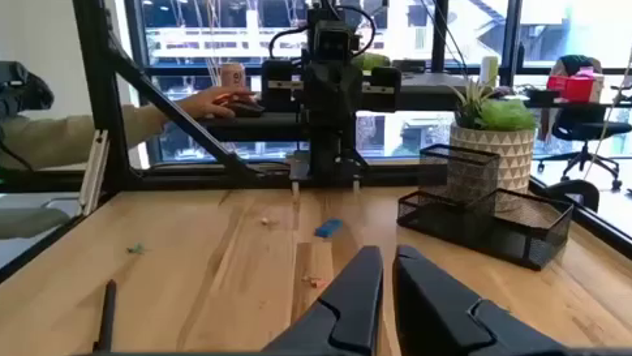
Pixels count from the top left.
The camera's distance to the spot at pixel (439, 168) comes out to 0.607 m.
The direct distance between the spot at pixel (219, 30) and the spot at pixel (428, 214) works out to 3.377 m.
The distance between the lens and the spot at pixel (560, 86) is 2.302 m.
In this image, the depth of the spot at pixel (507, 343) is roughly 0.058 m.
The depth of the spot at pixel (428, 214) is 0.585 m.
In the depth comparison of the spot at pixel (523, 112) and the spot at pixel (550, 22), the closer one is the spot at pixel (523, 112).
